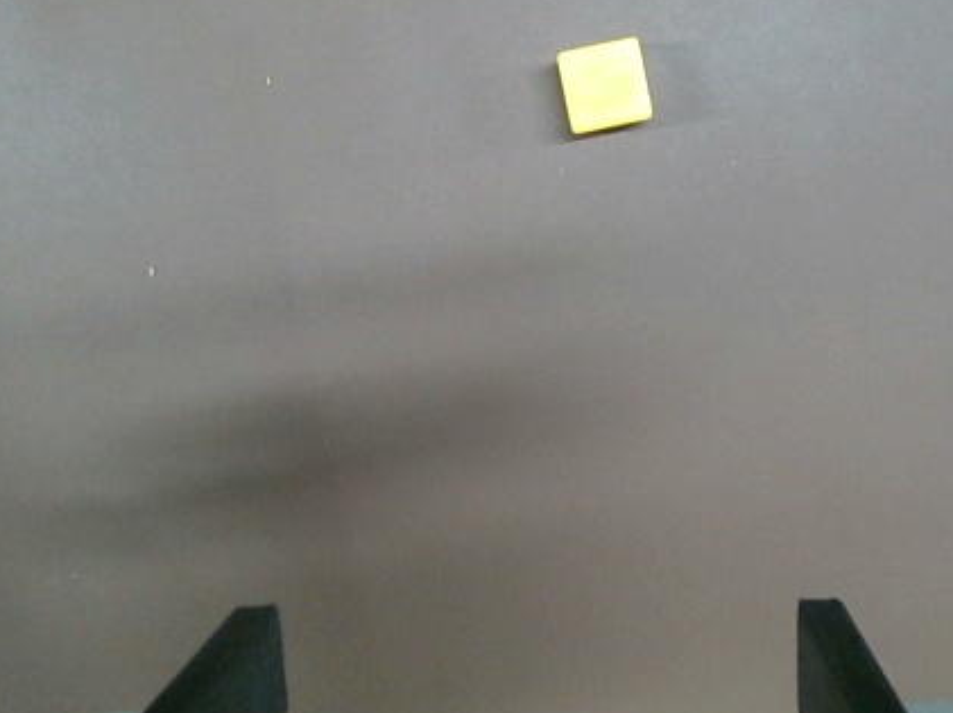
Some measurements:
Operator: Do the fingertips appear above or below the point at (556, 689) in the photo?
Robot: Above
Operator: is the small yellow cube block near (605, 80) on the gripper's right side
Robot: Yep
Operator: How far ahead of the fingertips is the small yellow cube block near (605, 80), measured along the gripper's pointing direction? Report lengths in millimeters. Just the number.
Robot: 383
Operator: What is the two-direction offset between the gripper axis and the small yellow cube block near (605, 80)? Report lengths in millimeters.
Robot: right by 18; up by 147
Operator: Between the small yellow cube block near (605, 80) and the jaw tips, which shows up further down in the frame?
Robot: The jaw tips
